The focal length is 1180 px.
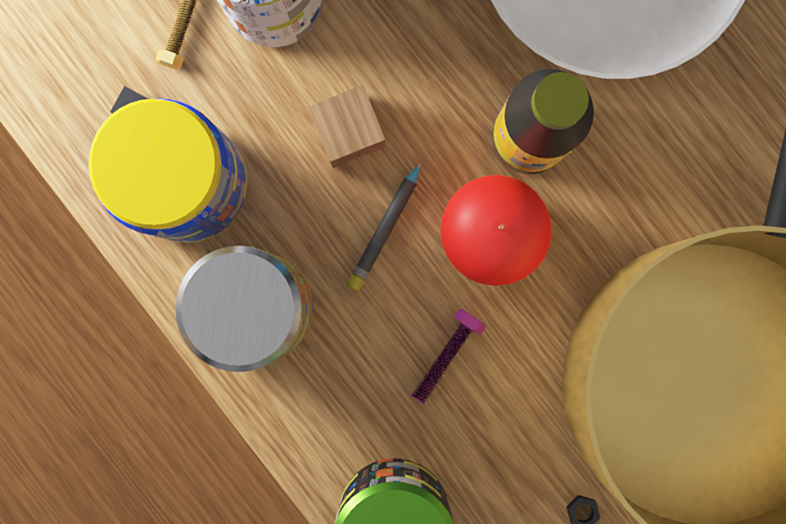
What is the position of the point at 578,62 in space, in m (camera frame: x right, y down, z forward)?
(0.122, -0.131, 0.776)

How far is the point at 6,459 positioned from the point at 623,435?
1021 mm

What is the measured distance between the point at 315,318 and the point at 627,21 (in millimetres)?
292

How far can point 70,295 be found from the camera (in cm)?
156.3

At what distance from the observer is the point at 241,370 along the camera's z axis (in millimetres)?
693

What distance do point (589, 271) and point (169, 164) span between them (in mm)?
293

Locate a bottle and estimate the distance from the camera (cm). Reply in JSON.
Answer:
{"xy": [542, 121], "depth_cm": 65.9}

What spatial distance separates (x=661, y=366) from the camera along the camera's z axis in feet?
2.61

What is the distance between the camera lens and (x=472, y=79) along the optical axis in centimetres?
80.5

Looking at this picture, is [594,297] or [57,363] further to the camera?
[57,363]

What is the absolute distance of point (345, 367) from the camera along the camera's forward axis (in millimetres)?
799

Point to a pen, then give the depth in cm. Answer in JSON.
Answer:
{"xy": [383, 230], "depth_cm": 79.2}

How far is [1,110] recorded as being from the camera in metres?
0.81

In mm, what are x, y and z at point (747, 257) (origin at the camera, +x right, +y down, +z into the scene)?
(239, -3, 797)

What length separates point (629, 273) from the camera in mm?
727

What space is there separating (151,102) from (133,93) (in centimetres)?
10.3

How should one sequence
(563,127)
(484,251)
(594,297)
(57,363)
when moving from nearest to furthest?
(563,127), (484,251), (594,297), (57,363)

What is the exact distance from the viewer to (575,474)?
79.7 centimetres

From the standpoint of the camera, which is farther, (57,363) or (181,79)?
(57,363)
